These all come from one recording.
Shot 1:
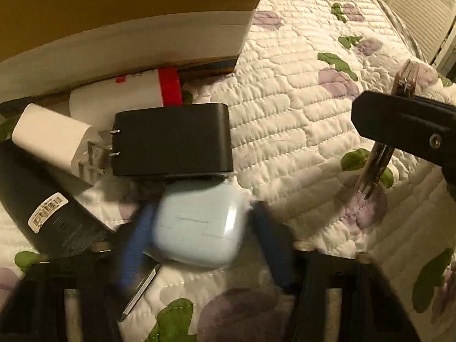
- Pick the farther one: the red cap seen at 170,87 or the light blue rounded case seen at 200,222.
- the red cap
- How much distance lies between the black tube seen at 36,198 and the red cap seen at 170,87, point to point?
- roughly 0.108 metres
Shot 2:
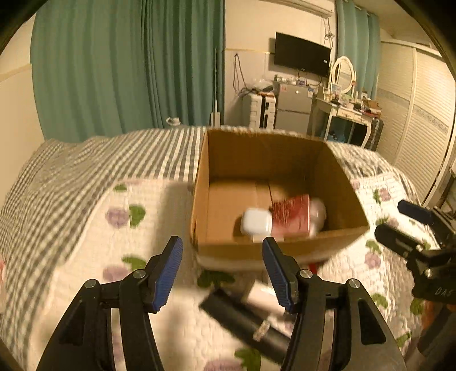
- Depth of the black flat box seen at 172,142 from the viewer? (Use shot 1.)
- roughly 0.109 metres
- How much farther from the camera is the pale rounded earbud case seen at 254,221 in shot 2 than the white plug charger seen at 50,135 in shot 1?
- 0.171 metres
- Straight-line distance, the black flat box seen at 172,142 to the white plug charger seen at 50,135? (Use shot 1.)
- roughly 0.068 metres
